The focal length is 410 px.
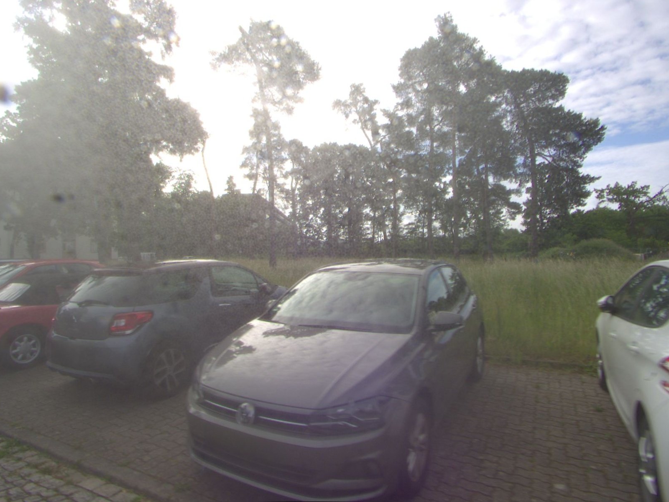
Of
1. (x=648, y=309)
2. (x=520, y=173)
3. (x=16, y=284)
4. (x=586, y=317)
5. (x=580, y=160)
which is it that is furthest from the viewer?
(x=520, y=173)

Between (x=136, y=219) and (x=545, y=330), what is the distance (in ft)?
56.9

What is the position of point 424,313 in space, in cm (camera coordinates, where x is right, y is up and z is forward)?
(68, -46, 315)

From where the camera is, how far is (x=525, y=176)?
39.7m

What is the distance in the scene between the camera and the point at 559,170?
136 ft

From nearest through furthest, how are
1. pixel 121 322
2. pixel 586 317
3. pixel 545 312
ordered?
pixel 121 322 → pixel 586 317 → pixel 545 312

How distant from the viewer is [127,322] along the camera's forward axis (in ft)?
13.5

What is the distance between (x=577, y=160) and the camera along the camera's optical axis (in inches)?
1659

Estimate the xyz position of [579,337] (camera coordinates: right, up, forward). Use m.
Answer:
(3.45, -1.18, 5.98)

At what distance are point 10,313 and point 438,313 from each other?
18.5 feet

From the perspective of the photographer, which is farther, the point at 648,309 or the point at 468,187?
the point at 468,187

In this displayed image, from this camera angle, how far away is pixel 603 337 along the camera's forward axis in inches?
197

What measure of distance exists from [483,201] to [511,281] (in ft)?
136

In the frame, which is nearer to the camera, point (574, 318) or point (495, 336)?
point (495, 336)

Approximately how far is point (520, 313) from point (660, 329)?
5.23 meters

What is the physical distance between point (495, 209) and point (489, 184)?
3370 millimetres

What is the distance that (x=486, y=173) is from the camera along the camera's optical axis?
43437 millimetres

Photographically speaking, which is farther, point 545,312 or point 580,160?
point 580,160

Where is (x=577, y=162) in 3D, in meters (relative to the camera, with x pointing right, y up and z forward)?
(23.41, 8.17, 41.30)

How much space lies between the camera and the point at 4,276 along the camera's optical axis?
7.38m

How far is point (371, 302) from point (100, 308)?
284 cm

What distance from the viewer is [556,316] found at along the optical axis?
6.97 metres

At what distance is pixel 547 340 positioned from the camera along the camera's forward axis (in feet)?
19.7
